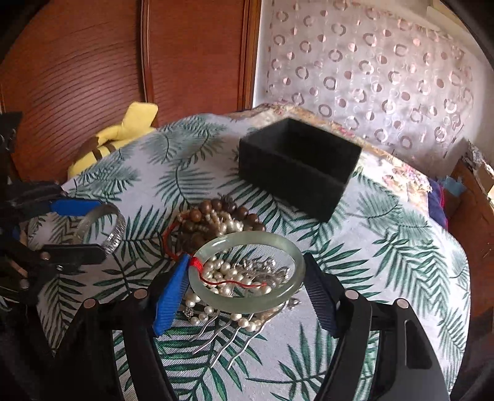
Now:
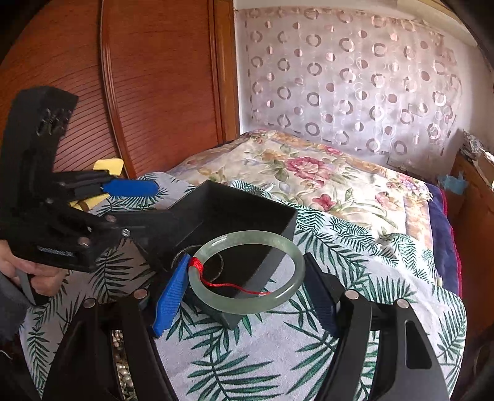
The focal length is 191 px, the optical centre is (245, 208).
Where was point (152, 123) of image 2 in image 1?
[180, 80]
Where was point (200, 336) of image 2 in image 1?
[301, 230]
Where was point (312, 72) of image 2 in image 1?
[332, 58]
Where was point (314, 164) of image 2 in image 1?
hidden
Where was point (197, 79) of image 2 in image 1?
[227, 46]
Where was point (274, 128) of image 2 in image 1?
[291, 104]
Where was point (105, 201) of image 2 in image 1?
[155, 132]
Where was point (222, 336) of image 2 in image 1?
[319, 229]
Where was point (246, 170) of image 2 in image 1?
hidden
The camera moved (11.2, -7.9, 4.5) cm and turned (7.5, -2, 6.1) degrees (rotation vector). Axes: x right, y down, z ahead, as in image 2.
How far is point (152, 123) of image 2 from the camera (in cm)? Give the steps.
In image 1: (180, 80)
Lens distortion: too large to triangulate
Estimated depth: about 82.6 cm
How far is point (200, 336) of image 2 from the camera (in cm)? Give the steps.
In image 1: (301, 230)
Lens distortion: too large to triangulate
Estimated depth: about 14.6 cm
